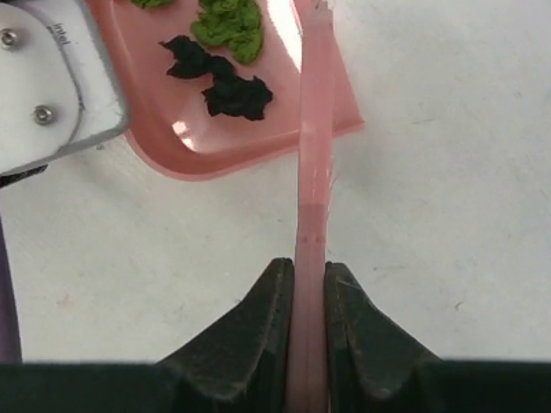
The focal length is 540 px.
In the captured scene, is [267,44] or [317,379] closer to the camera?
[317,379]

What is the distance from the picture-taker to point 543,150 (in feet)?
1.09

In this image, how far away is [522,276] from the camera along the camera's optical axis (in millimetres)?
359

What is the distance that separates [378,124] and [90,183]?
0.18 metres

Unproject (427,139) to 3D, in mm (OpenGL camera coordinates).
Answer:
(96, 42, -334)

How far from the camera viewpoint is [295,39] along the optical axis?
31.9cm

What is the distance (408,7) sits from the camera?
1.023ft

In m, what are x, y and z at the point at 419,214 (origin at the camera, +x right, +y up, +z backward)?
(0.094, -0.005, -0.348)

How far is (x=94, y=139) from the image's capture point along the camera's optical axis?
154 mm

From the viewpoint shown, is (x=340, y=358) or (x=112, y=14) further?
(x=112, y=14)

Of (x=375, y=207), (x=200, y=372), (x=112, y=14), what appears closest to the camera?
(x=200, y=372)

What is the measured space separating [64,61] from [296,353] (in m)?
0.09

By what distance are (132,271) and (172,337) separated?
54 millimetres

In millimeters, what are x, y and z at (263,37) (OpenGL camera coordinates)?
(-6, 99, -318)

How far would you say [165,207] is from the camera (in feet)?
1.15

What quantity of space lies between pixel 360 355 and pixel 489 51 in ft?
0.95

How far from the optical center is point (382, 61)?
12.64 inches

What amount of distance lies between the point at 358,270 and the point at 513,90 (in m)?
0.15

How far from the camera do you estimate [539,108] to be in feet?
1.07

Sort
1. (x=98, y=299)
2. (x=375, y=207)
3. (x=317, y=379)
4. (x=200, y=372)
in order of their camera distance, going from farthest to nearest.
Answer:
(x=98, y=299), (x=375, y=207), (x=317, y=379), (x=200, y=372)

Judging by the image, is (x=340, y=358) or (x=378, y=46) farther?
(x=378, y=46)

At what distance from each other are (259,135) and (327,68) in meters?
0.17

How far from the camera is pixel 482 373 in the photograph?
0.03 meters
